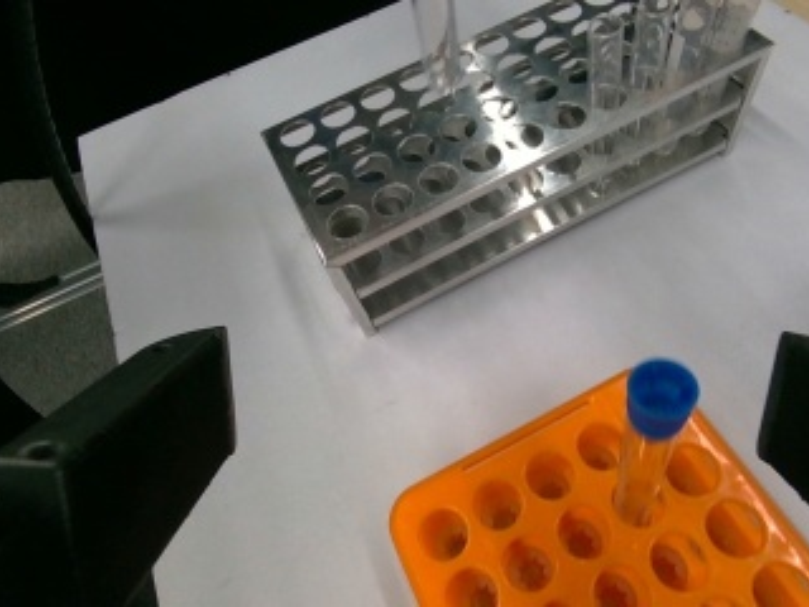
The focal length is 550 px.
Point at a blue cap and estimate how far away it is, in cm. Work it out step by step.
Pixel: (661, 385)
Endpoints: (642, 431), (675, 363)
Apparent size = √((675 − 642)² + (431 − 363)²) = 76 px
Actual size ≈ 1.8 cm
Depth = focal length × actual size ÷ apparent size = 550 × 1.8 ÷ 76 = 13.0 cm
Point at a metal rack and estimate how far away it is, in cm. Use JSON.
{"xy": [438, 183], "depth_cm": 26.6}
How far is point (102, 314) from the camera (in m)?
1.207
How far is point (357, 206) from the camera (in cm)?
25.4
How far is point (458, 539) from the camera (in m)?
0.206
